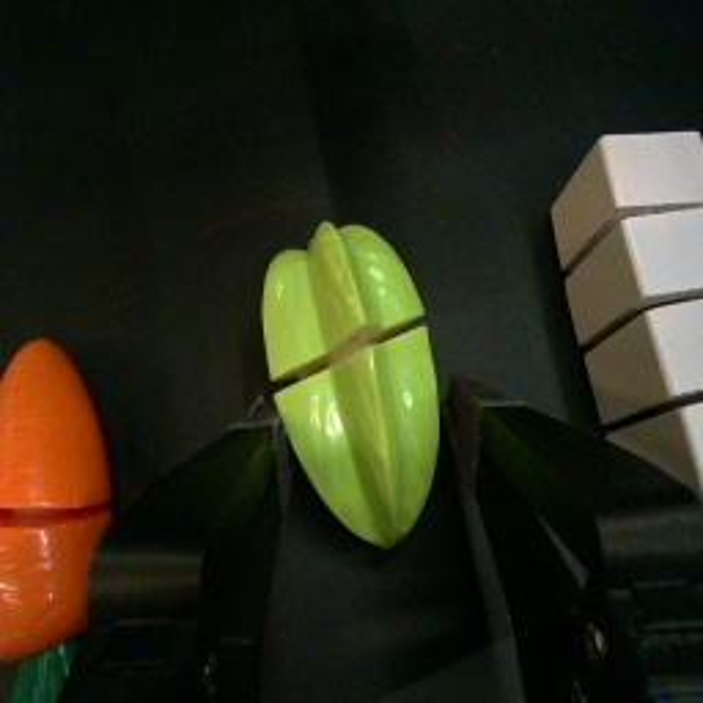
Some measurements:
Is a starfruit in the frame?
Yes
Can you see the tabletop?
Yes
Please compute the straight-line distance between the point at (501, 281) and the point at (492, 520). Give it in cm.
7.7
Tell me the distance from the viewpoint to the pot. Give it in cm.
Not in view
